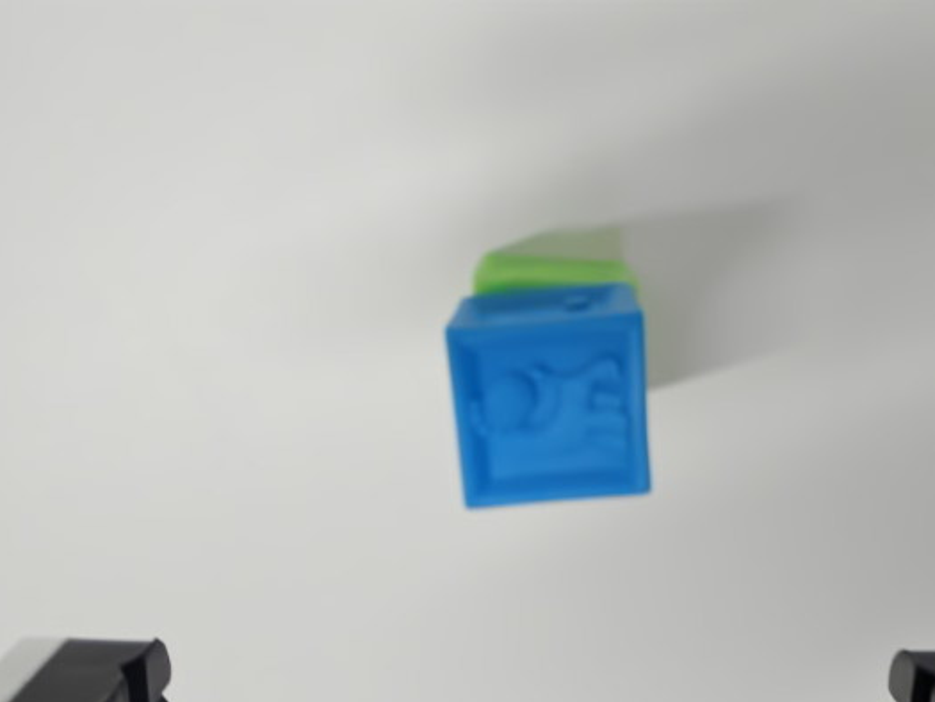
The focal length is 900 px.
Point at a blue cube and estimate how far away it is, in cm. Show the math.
Location: (547, 360)
Edges: (454, 402), (646, 385)
Apparent size = √((646 − 454)² + (402 − 385)²) = 193 px
True size ≈ 5.3 cm
Distance = focal length × true size / apparent size = 900 × 5.3 / 193 = 24.7 cm
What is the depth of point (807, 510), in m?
0.37
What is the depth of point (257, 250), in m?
0.34
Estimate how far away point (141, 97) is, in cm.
32.5
